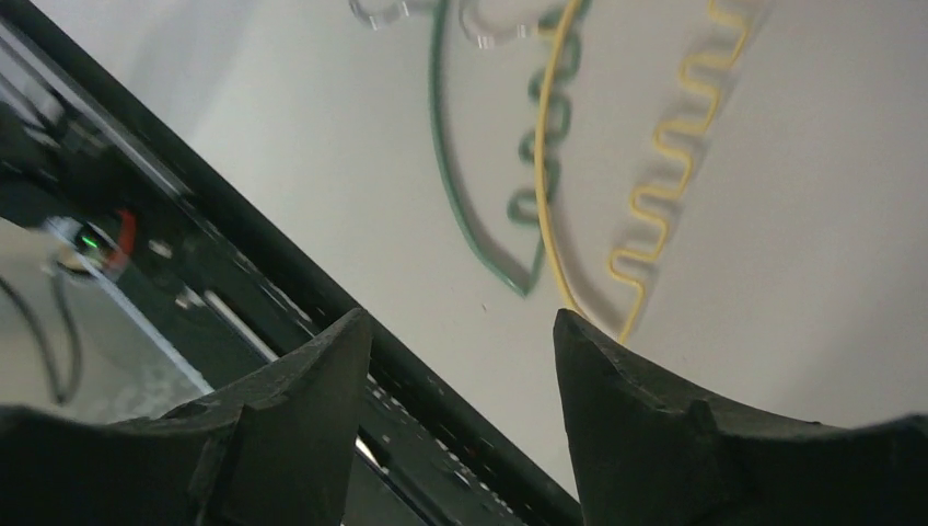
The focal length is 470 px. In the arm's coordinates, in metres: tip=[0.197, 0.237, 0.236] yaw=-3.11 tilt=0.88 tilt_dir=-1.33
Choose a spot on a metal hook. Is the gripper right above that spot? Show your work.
Metal hook: pixel (488, 38)
Where the gripper would land: (535, 275)
Error right in the image ≈ -0.037 m
Error up in the image ≈ 0.186 m
Image right, in the arm's axes = (cos(yaw), sin(yaw)) = (cos(-3.11), sin(-3.11)) = (-1.000, -0.032)
Image up, in the arm's axes = (-sin(yaw), cos(yaw)) = (0.032, -1.000)
Move = error right · image right + error up · image up = -0.037 · (-1.000, -0.032) + 0.186 · (0.032, -1.000) = (0.043, -0.185) m
Target = tip + move = (0.197, 0.237) + (0.043, -0.185) = (0.240, 0.052) m
Distance to move = √(0.043² + (-0.185)²) = 0.190 m
Lined up (within 0.02 m)? 0.190 ≥ 0.02, so no
